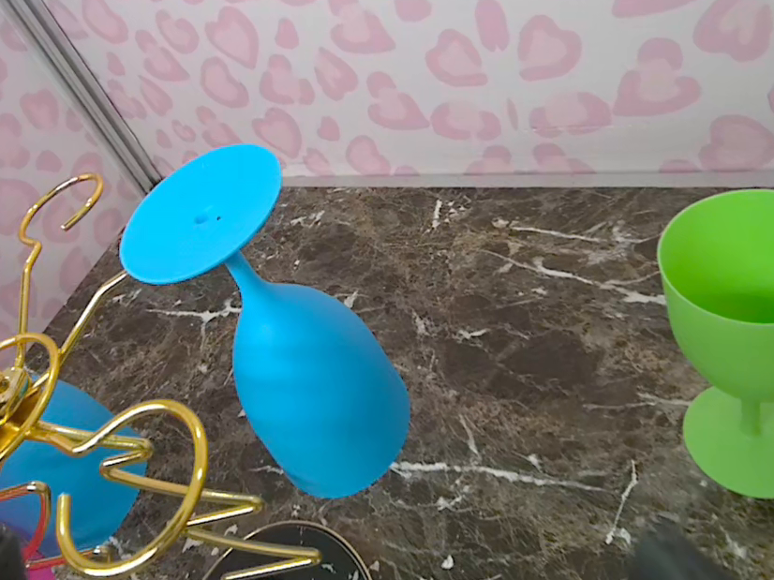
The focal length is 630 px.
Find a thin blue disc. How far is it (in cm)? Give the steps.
Location: (206, 209)
Edges: (129, 273), (274, 155)
Apparent size = √((274 - 129)² + (273 - 155)²) = 187 px
True size ≈ 7.4 cm
Depth = focal length · true size / apparent size = 630 · 7.4 / 187 = 24.9 cm
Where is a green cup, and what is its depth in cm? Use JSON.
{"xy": [762, 256], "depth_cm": 34.0}
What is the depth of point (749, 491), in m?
0.38
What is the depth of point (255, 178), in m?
0.27
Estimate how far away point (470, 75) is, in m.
0.63
